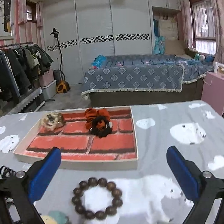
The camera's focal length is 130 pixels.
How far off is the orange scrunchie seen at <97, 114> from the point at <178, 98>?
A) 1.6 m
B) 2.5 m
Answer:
A
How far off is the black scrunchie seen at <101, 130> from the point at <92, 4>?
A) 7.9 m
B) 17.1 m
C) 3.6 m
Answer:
C
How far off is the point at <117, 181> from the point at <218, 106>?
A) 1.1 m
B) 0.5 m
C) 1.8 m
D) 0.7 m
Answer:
C
